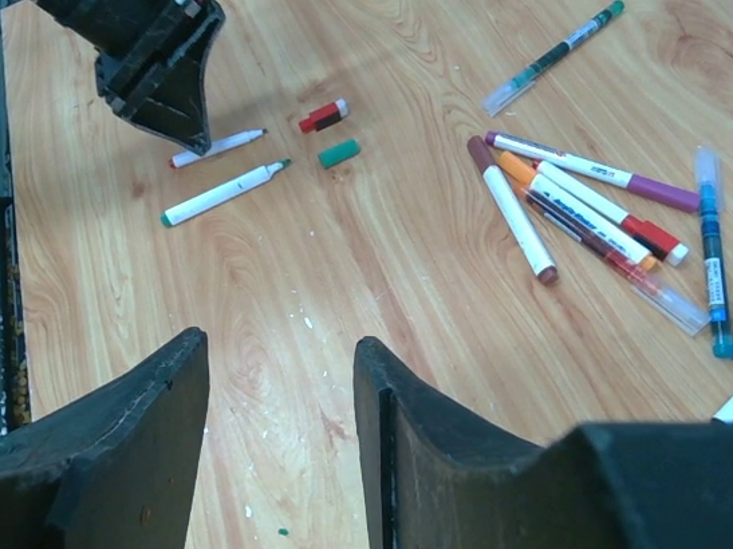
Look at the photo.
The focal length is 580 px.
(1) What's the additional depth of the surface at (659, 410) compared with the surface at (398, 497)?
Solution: 25.8 centimeters
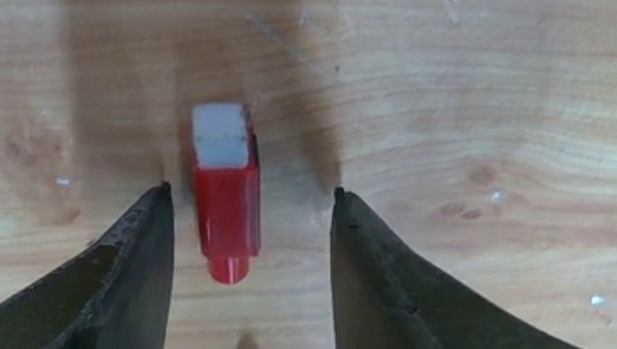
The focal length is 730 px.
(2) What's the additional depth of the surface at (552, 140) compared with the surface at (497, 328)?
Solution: 6.9 centimeters
